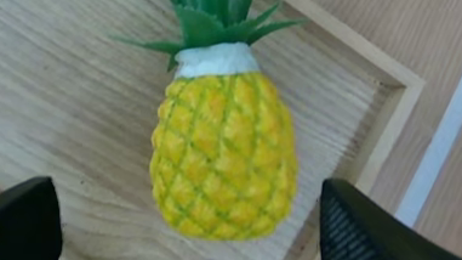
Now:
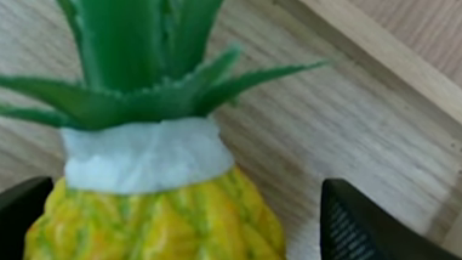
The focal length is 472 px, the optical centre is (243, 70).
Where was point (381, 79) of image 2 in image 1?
[324, 40]
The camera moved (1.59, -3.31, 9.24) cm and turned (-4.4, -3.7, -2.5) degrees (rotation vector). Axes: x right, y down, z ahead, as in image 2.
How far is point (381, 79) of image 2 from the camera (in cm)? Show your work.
In image 1: (324, 40)
Lens distortion: small
Corrected for the turn = (324, 40) rotated by (4.4, 3.7, 2.5) degrees = (359, 7)
Disparity in y = 7 - 79 = -72 px
Pixels from centre = 7 - 70 = -63 px
Depth = (focal length * move down - pixels from centre * move ahead) / disparity = (472 * (-3.31) - (-63) * 9.24) / (-72) = (-1562.32 - (-582.12)) / (-72) = -980.2 / (-72) = 13.6 cm
